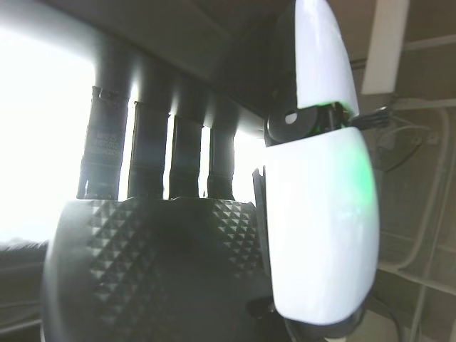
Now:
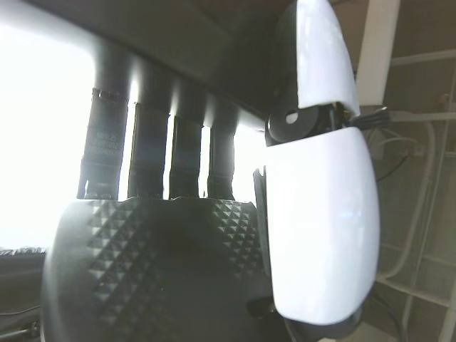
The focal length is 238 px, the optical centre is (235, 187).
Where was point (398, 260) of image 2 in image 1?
[411, 250]
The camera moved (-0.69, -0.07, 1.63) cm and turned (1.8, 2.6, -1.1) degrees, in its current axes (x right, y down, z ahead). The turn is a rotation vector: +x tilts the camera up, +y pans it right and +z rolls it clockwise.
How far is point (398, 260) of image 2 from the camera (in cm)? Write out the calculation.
Same point in image 1: (411, 250)
Lens distortion: small
Without the rotation = (411, 250) rotated by (-1.8, -2.6, 1.1) degrees = (395, 259)
Parallax in x = 395 - 398 = -3 px, too small to triangulate
Estimated depth ~ 164.7 cm
